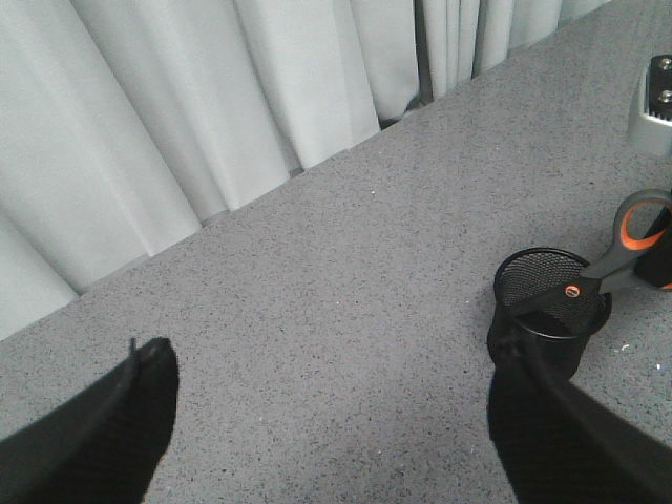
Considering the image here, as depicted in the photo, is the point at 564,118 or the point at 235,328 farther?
the point at 564,118

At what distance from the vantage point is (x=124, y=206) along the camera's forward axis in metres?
0.547

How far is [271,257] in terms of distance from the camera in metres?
0.601

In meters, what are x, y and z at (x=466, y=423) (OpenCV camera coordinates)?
(0.113, 0.168, 0.454)

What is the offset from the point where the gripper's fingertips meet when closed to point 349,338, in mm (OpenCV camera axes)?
(13, 75, 405)

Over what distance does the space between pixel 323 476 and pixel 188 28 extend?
415 mm

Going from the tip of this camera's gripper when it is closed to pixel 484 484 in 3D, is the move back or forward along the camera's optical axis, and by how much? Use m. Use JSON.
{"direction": "forward", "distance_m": 0.305}

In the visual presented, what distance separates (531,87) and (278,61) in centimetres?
38.9

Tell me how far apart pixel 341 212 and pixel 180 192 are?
19.2 cm

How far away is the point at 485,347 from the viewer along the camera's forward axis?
19.62 inches

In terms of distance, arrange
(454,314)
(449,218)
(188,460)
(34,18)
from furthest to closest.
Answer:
(449,218)
(454,314)
(188,460)
(34,18)

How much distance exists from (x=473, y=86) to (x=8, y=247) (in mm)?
628

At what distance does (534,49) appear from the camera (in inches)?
32.20

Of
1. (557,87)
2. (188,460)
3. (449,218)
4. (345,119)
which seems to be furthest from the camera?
(557,87)

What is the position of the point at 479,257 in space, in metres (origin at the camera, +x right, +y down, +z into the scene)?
(0.156, 0.029, 0.569)

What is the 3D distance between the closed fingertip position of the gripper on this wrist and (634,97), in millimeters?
279

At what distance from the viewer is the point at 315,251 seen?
599mm

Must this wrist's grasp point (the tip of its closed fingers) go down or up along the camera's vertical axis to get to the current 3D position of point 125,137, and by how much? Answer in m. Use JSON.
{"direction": "up", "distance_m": 0.124}

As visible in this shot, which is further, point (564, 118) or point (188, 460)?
point (564, 118)

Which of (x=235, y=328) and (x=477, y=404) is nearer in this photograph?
(x=477, y=404)

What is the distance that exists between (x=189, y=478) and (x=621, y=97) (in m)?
0.706

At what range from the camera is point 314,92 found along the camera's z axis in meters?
0.621

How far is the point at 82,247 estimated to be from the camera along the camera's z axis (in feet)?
1.932

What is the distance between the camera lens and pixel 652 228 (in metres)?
0.367

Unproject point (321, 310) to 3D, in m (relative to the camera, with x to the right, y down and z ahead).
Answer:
(-0.016, 0.084, 0.547)

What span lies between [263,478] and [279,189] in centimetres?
35.1

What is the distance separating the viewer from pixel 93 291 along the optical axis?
596 mm
